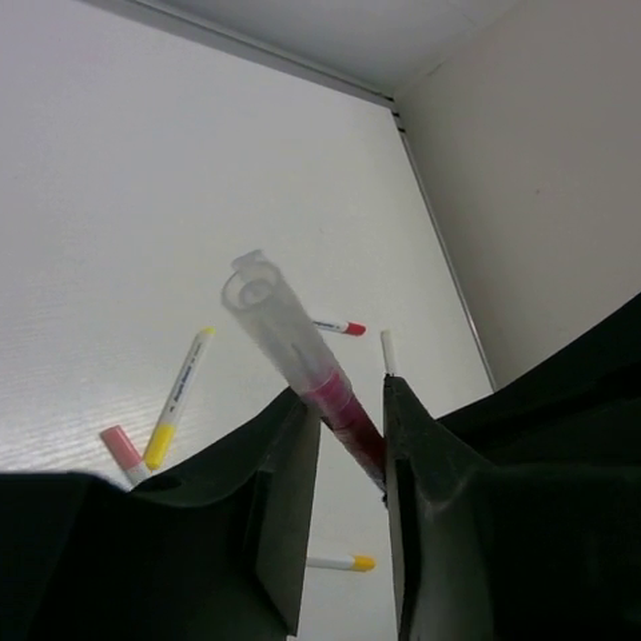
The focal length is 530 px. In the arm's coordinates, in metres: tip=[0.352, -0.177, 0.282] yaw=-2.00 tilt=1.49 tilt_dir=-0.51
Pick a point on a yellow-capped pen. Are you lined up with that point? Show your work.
Yellow-capped pen: pixel (166, 428)
Spot straight below the gripper: (26, 530)
Error right in the picture ~ 0.069 m
Error up in the picture ~ 0.082 m
Picture right, in the arm's axes = (cos(yaw), sin(yaw)) = (cos(-2.00), sin(-2.00)) = (-0.416, -0.909)
Picture up, in the arm's axes = (-sin(yaw), cos(yaw)) = (0.909, -0.416)
Move = error right * picture right + error up * picture up = 0.069 * (-0.416, -0.909) + 0.082 * (0.909, -0.416) = (0.046, -0.097) m
Target = tip + move = (0.352, -0.177) + (0.046, -0.097) = (0.398, -0.274) m
Length of the move = sqrt(0.046**2 + (-0.097)**2) = 0.107 m
Lined up (within 0.02 m)? 0.107 >= 0.02, so no
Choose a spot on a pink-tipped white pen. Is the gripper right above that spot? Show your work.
Pink-tipped white pen: pixel (115, 440)
Spot straight below the gripper: (26, 530)
Error right in the picture ~ 0.035 m
Error up in the picture ~ 0.065 m
Picture right, in the arm's axes = (cos(yaw), sin(yaw)) = (cos(-2.00), sin(-2.00)) = (-0.416, -0.909)
Picture up, in the arm's axes = (-sin(yaw), cos(yaw)) = (0.909, -0.416)
Move = error right * picture right + error up * picture up = 0.035 * (-0.416, -0.909) + 0.065 * (0.909, -0.416) = (0.045, -0.059) m
Target = tip + move = (0.352, -0.177) + (0.045, -0.059) = (0.397, -0.236) m
Length of the move = sqrt(0.045**2 + (-0.059)**2) = 0.074 m
Lined up (within 0.02 m)? 0.074 >= 0.02, so no
